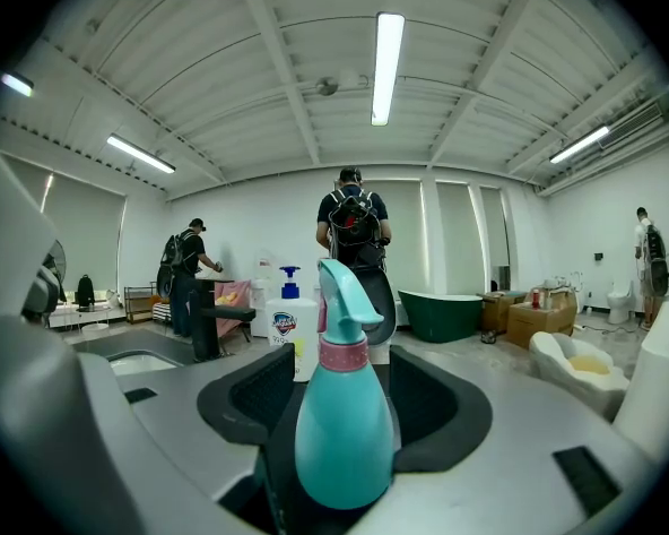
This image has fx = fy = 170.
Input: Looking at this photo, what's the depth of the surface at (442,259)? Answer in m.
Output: 2.512 meters
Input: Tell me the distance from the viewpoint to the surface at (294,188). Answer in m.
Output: 2.767 meters
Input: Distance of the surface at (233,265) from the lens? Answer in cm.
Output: 278.7 centimeters
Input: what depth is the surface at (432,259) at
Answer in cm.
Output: 253.7 centimeters
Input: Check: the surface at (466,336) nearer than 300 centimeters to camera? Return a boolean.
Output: True
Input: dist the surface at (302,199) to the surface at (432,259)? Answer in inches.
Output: 93.7 inches
